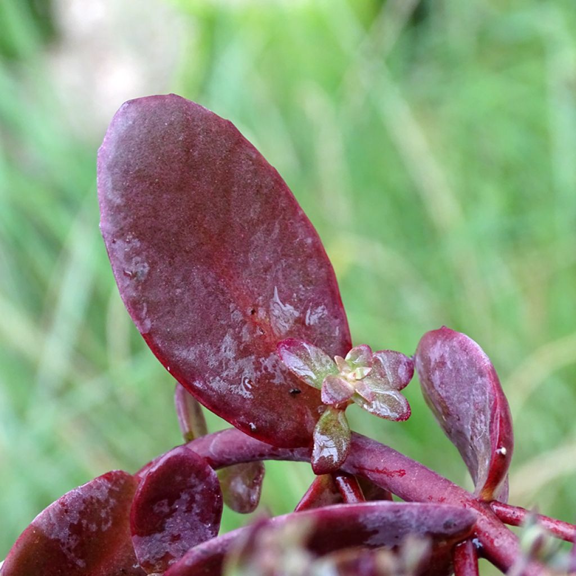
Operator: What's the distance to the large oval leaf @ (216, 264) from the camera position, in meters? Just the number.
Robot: 0.11
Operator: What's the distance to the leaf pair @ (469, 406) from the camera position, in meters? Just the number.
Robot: 0.11
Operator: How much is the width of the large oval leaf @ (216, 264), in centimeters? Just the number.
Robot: 2
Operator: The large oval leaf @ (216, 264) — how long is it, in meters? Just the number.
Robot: 0.04
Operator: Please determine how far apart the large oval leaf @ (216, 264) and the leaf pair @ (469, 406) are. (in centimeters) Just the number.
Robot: 3
